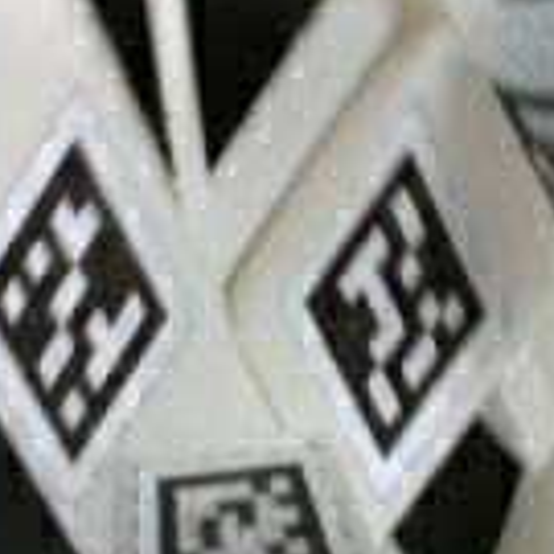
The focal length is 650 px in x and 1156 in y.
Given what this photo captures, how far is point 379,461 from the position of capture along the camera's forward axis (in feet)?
0.341

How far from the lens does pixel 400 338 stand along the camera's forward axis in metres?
0.102

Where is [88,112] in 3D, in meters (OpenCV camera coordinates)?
(-0.027, -0.013, 0.092)

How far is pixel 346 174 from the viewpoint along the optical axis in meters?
0.099

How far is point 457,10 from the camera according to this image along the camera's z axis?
9.6 centimetres

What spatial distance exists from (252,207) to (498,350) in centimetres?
4.0

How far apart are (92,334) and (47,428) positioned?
11 millimetres

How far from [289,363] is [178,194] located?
0.88 inches

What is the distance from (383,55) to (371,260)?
18 millimetres

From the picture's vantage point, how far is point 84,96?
9.1cm

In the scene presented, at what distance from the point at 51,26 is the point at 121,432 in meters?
0.035

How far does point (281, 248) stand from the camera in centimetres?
9.9

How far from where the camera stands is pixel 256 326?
0.099 meters

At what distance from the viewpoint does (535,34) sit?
8.0 centimetres

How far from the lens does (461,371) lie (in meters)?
0.104

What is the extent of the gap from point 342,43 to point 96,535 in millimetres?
58

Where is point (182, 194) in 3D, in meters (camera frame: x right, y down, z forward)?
(-0.015, -0.007, 0.100)

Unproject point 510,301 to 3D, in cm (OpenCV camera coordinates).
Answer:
(3.6, 0.2, 10.4)
